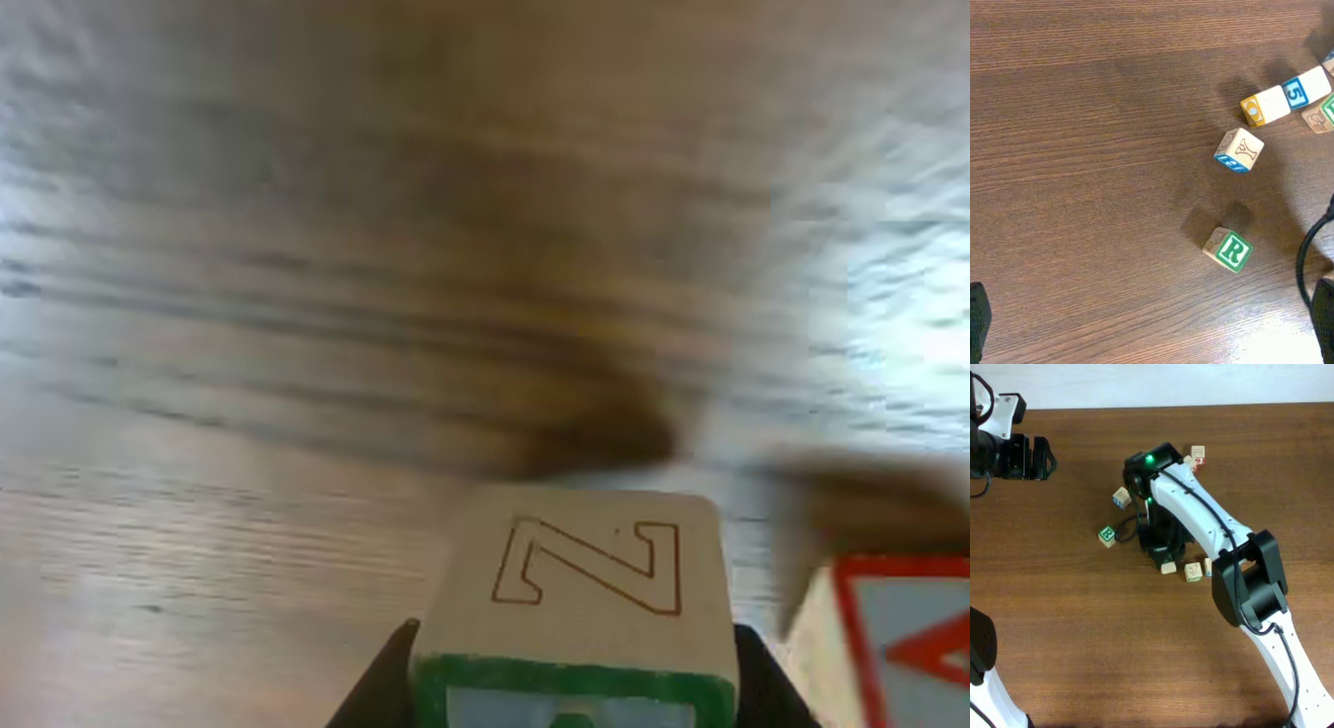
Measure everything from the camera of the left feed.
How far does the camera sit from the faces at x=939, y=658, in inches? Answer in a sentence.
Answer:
From where the picture was taken, the faces at x=939, y=658 is about 3.8 in away.
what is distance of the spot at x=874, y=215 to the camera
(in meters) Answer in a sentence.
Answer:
In camera coordinates, the spot at x=874, y=215 has a depth of 0.070 m.
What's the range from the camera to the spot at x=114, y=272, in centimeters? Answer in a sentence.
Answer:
Seen from the camera, the spot at x=114, y=272 lies at a depth of 8.5 cm.
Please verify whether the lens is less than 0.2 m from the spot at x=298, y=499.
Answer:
Yes.
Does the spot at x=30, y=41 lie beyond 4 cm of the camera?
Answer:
Yes.
